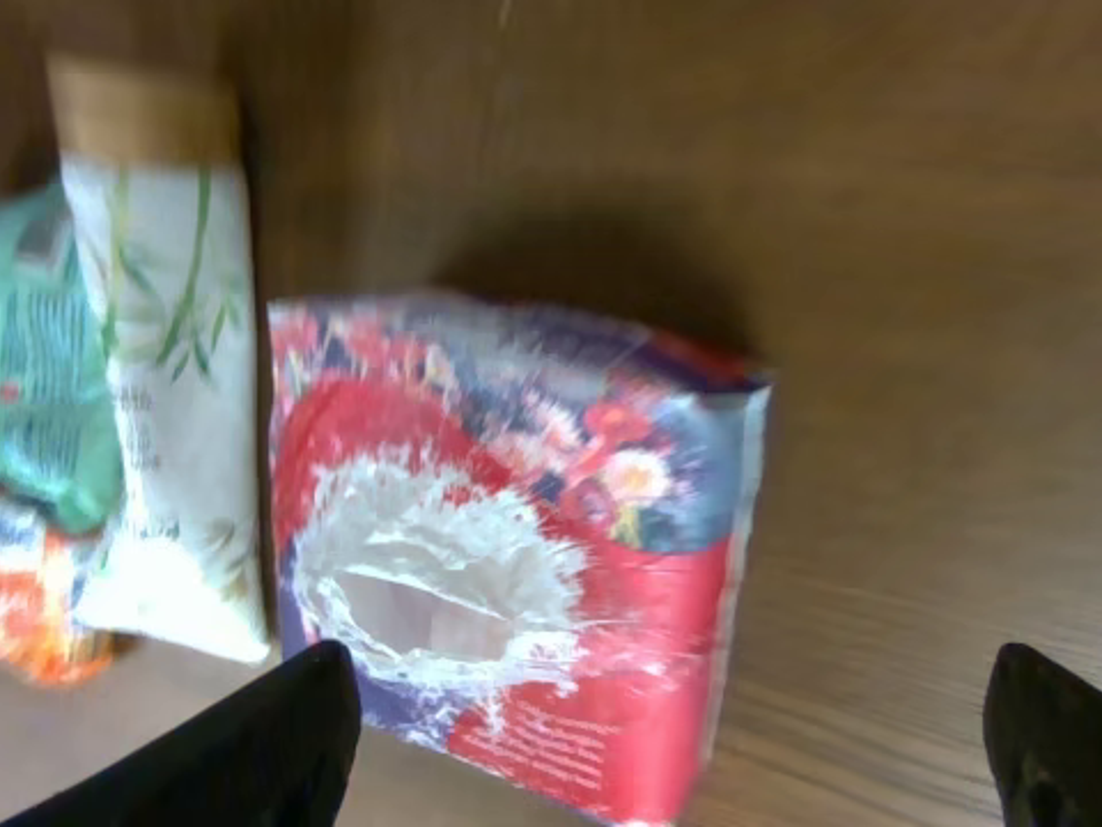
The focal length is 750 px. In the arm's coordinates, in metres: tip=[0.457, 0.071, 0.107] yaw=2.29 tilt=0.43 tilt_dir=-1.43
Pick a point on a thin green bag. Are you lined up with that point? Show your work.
Thin green bag: pixel (24, 412)
Where the gripper would land: (823, 457)
Offset right in the image ~ -0.258 m
Offset up in the image ~ 0.003 m
Image right, in the arm's axes = (cos(yaw), sin(yaw)) = (cos(2.29), sin(2.29)) = (-0.659, 0.752)
Image up, in the arm's axes = (-sin(yaw), cos(yaw)) = (-0.752, -0.659)
Move = offset right * image right + offset up * image up = -0.258 * (-0.659, 0.752) + 0.003 * (-0.752, -0.659) = (0.168, -0.196) m
Goal = tip + move = (0.457, 0.071) + (0.168, -0.196) = (0.625, -0.125) m
Distance to move = sqrt(0.168**2 + (-0.196)**2) = 0.258 m
Lined up (within 0.02 m)? 0.258 >= 0.02, so no
